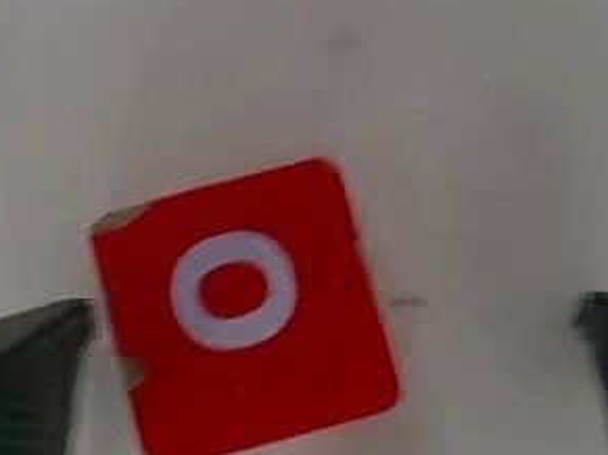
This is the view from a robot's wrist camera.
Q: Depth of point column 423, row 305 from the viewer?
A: 10.7 cm
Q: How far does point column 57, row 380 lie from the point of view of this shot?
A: 8.1 cm
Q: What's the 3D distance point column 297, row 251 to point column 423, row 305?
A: 2.0 cm
